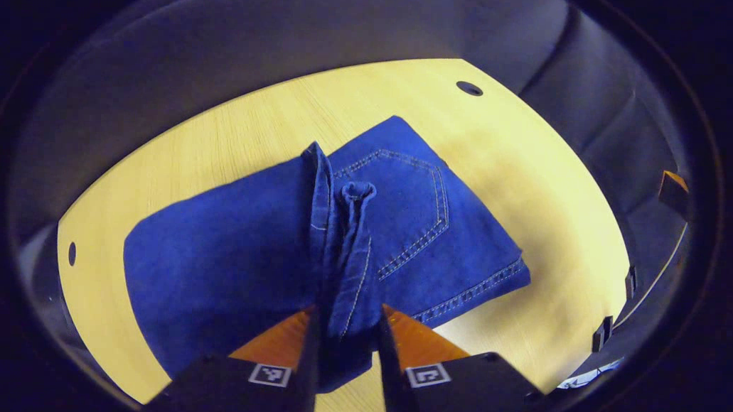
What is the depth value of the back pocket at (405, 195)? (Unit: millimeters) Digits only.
194
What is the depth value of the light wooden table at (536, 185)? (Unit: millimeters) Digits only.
252
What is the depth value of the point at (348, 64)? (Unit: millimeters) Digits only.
319
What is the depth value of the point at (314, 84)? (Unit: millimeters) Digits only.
296
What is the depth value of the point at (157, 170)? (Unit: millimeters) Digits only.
210
